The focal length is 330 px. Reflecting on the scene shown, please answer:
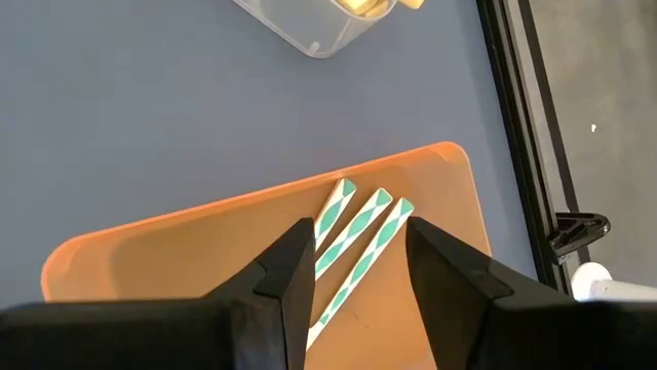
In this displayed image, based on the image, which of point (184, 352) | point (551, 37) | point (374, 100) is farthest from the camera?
point (551, 37)

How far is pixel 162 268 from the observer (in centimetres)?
22.5

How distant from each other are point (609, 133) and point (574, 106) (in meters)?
0.271

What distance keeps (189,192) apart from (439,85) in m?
0.240

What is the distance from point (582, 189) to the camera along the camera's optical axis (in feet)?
5.218

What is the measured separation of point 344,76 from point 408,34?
8.0 centimetres

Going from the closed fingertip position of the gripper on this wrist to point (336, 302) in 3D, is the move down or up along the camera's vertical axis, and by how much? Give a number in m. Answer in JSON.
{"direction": "down", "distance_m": 0.073}

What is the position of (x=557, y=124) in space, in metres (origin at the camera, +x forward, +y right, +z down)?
(1.571, 1.096, -0.276)

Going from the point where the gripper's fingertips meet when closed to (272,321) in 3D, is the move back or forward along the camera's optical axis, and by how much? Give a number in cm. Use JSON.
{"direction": "back", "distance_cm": 5.2}

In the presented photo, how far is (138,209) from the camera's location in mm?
224

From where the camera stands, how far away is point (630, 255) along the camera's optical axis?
167.1 centimetres

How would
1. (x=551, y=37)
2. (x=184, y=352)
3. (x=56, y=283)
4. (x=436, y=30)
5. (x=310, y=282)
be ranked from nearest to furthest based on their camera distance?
(x=184, y=352) → (x=310, y=282) → (x=56, y=283) → (x=436, y=30) → (x=551, y=37)

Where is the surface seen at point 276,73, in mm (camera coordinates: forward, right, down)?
(263, -40, -86)

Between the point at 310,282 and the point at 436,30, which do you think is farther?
the point at 436,30

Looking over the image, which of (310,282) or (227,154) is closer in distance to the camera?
(310,282)

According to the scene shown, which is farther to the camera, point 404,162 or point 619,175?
point 619,175

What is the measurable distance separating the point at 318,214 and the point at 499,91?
8.91 inches

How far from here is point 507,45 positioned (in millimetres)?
324

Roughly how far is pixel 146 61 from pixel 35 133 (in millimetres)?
82

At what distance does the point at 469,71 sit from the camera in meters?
0.328

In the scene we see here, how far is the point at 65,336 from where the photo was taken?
0.035 m

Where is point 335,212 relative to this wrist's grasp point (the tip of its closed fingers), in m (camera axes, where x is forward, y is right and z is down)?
(0.151, -0.004, 0.004)

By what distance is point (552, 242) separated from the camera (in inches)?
12.60

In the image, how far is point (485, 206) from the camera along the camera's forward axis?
32.2 cm

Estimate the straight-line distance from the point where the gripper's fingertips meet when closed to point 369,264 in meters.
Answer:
0.164

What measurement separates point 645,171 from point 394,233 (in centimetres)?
222.5

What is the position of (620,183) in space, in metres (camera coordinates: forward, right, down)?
(1.691, 1.501, 0.002)
